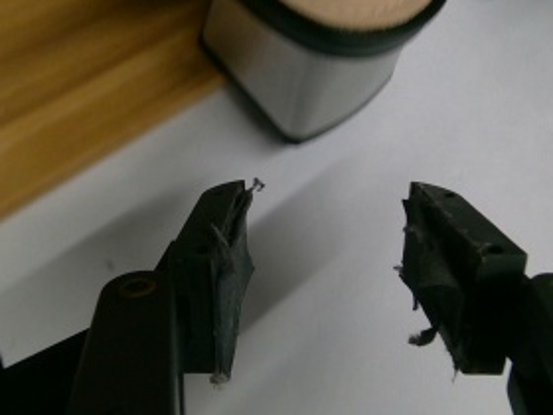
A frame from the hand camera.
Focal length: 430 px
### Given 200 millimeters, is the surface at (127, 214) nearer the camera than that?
yes

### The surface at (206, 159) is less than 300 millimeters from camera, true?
yes

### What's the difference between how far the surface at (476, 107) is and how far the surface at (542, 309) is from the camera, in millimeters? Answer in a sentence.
It's 107 millimeters deeper.

